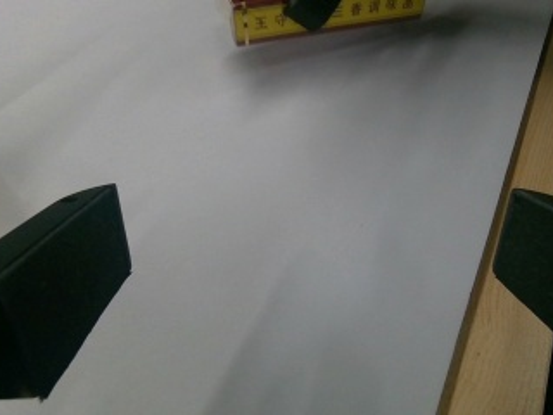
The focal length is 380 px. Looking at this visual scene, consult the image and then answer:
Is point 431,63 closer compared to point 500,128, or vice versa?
point 500,128

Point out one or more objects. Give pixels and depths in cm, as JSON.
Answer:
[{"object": "tabletop", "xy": [377, 253], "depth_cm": 15.7}, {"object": "white sheet", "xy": [282, 189], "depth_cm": 18.6}, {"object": "yellow-and-red packet", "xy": [368, 18], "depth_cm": 26.2}]

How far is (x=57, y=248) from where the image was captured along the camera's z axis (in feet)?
0.224

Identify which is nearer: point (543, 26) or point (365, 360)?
point (365, 360)

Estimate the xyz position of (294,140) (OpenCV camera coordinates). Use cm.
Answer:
(1.0, -3.6, 20.6)

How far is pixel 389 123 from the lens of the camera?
0.206m

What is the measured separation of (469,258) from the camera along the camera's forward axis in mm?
151

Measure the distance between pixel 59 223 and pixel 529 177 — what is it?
207mm

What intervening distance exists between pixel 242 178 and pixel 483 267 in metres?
0.117

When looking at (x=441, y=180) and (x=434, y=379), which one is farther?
(x=441, y=180)

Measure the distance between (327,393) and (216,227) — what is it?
3.38 inches

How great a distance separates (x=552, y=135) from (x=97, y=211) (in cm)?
23.2

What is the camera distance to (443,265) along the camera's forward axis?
0.150m

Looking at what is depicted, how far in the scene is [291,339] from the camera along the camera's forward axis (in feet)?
0.456

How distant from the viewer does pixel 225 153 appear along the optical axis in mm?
206

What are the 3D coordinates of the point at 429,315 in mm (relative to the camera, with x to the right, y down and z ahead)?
(57, 40, 138)

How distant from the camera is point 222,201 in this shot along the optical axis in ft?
0.607

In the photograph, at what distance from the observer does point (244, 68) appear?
0.257 m
